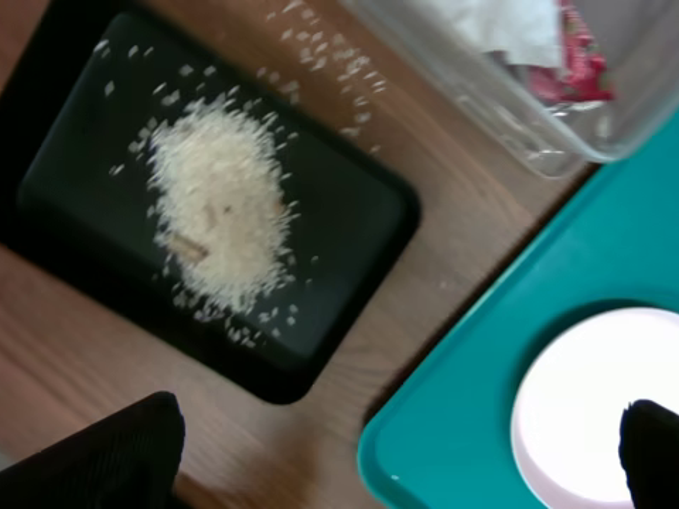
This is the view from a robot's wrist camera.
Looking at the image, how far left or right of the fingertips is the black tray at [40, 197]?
Left: 27.0 centimetres
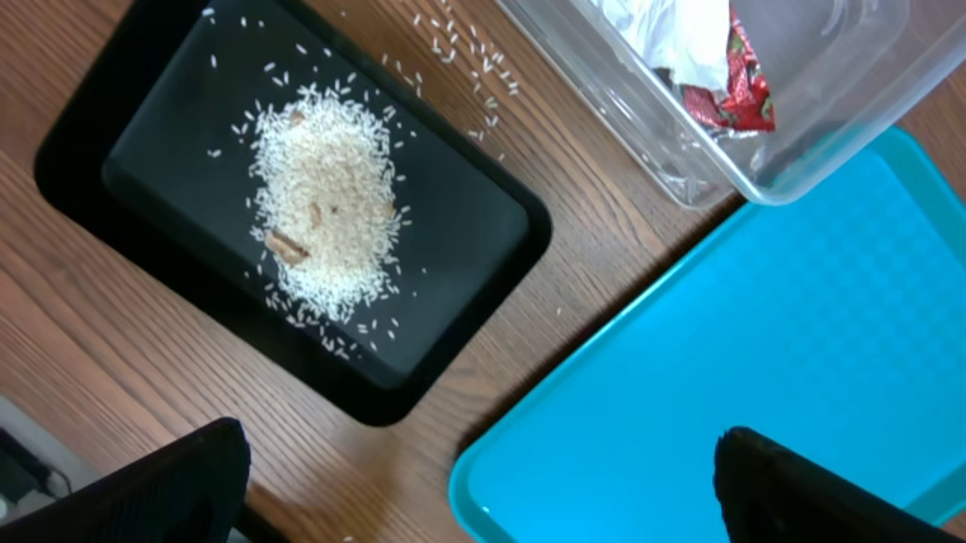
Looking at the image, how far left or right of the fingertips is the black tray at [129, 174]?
Left: 23.8 centimetres
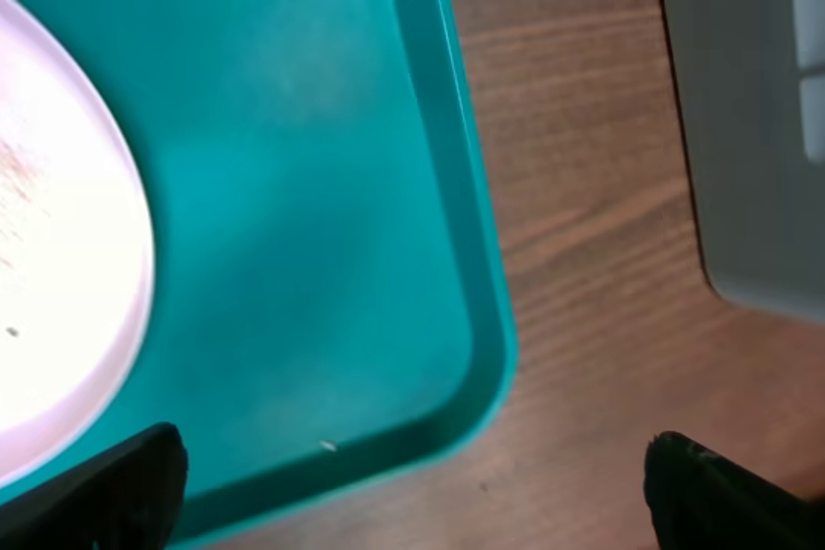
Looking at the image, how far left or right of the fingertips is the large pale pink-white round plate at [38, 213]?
Left: 12.8 centimetres
